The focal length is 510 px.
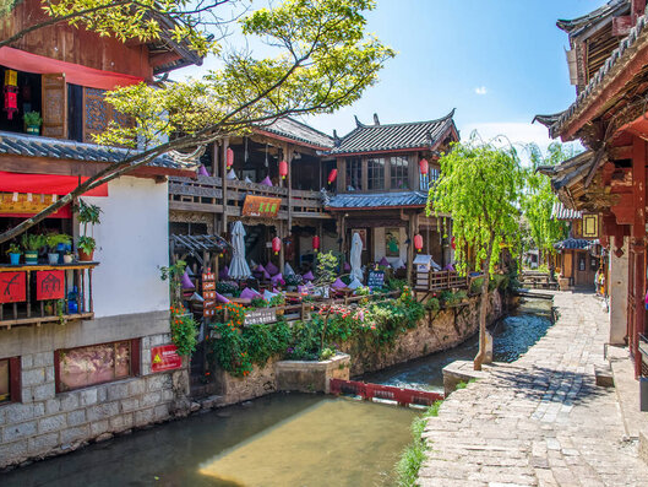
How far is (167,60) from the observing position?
1161 centimetres

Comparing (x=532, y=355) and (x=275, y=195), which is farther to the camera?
(x=275, y=195)

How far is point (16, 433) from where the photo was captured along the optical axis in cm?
875

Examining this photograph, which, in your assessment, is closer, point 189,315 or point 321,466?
point 321,466

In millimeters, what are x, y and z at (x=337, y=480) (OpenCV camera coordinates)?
(221, 3892, 8466)

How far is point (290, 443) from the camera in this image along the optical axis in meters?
10.1

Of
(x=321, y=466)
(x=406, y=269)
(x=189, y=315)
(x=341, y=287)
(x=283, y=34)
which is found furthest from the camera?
(x=406, y=269)

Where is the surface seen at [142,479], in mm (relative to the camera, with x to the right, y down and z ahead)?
(-3046, 3950, 8587)

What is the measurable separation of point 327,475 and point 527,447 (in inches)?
134

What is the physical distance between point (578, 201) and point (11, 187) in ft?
34.2

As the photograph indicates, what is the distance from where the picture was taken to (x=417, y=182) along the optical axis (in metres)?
20.7

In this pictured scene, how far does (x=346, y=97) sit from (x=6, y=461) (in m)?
8.16

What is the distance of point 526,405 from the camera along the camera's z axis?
340 inches

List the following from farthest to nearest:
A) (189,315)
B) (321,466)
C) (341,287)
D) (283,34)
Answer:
(341,287) > (189,315) > (321,466) > (283,34)

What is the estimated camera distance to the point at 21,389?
8880mm

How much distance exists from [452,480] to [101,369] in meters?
7.26

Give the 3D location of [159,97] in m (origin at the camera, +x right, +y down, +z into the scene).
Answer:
(-2.46, -2.19, 7.67)

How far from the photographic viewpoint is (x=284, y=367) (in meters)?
13.2

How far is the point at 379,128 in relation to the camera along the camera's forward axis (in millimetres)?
23103

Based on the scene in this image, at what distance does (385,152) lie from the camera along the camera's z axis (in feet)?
68.8

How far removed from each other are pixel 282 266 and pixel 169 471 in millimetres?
10315

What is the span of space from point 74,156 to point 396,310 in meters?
11.0

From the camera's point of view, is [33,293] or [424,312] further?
[424,312]
